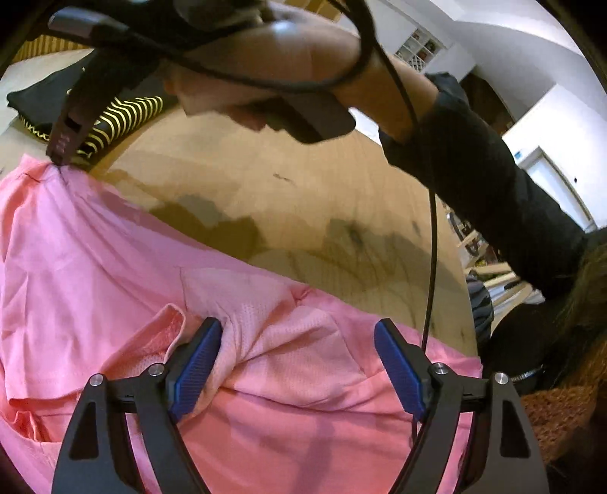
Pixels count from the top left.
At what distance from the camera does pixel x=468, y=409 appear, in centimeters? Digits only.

5.6

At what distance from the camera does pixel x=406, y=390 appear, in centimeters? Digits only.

7.3

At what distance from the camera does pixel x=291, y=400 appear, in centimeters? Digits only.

11.7

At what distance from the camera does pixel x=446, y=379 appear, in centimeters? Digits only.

6.5

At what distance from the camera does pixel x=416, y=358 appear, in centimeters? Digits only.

8.0

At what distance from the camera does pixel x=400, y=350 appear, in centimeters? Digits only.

8.8

